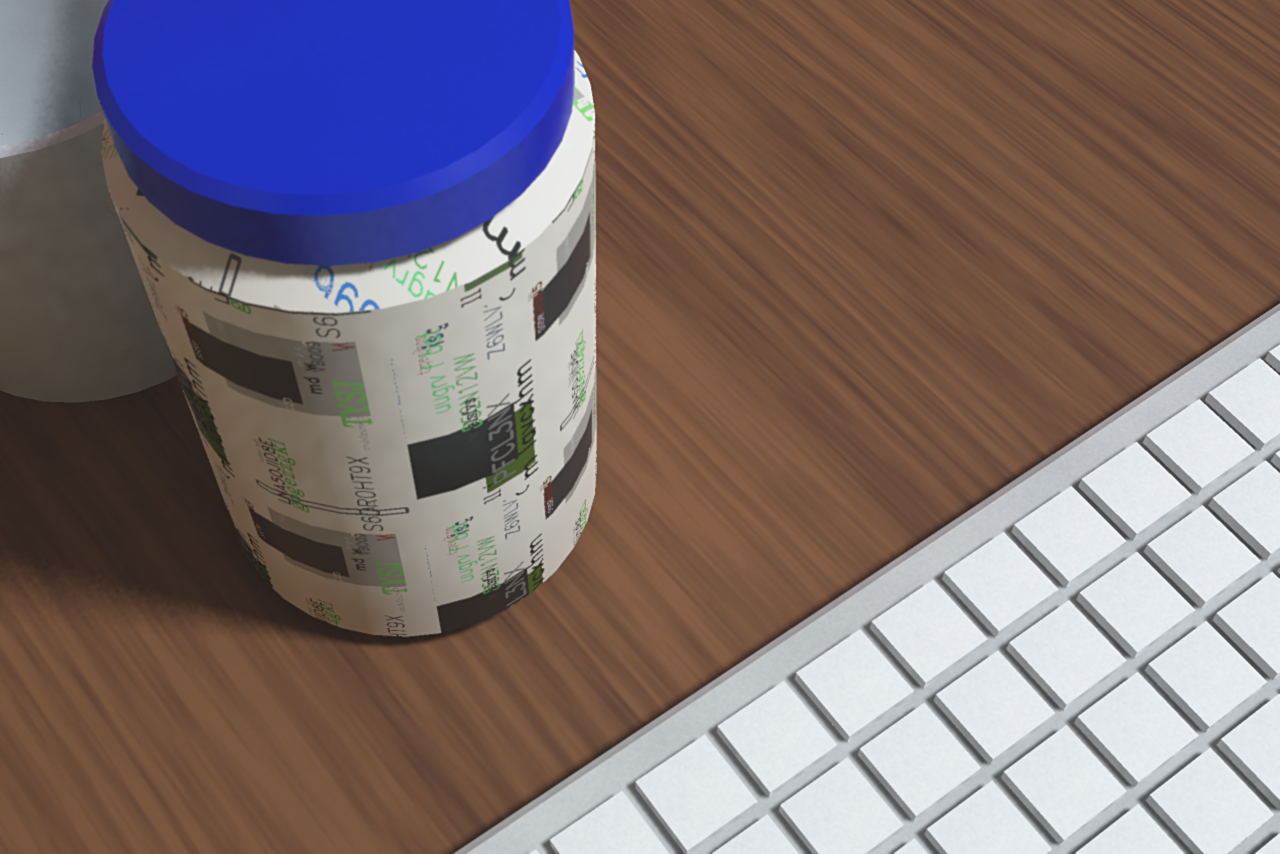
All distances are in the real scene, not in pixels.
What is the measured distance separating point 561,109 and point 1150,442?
0.542 ft

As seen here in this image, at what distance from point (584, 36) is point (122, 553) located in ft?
0.601

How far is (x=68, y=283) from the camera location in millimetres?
335

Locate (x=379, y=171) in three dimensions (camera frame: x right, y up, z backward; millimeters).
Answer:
(-36, 36, -230)

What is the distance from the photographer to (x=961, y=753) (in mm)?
307

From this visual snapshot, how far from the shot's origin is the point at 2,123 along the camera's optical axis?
0.389 metres

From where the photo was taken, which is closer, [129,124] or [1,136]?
[129,124]

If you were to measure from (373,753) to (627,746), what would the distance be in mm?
52

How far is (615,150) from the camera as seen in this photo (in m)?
0.412

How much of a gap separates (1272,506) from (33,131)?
296 millimetres

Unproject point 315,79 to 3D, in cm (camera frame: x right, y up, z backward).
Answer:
(-4.7, 5.1, -24.0)

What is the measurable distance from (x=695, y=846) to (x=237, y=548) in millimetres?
119

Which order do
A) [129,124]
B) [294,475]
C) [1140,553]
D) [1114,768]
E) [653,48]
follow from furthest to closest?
1. [653,48]
2. [1140,553]
3. [1114,768]
4. [294,475]
5. [129,124]

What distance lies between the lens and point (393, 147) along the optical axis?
0.233 meters

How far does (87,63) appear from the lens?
0.385 m

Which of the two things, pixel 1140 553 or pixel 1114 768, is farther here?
pixel 1140 553

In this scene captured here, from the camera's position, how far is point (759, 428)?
0.367 m

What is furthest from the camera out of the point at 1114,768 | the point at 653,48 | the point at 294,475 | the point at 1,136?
the point at 653,48

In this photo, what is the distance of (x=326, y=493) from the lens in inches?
11.25

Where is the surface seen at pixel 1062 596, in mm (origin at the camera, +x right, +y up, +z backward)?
(85, -34, -329)

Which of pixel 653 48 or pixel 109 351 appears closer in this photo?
pixel 109 351

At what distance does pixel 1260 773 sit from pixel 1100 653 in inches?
1.41

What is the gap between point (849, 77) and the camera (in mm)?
428
